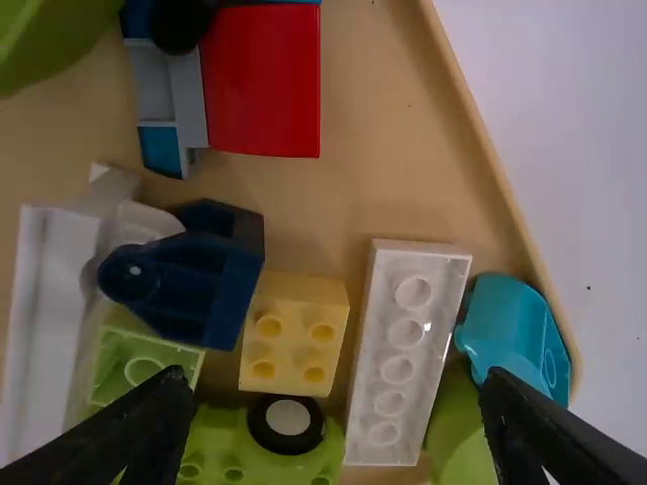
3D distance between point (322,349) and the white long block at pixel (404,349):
3cm.
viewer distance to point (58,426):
11cm.
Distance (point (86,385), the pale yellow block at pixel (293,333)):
6cm.
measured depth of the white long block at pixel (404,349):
14cm.
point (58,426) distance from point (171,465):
5cm.
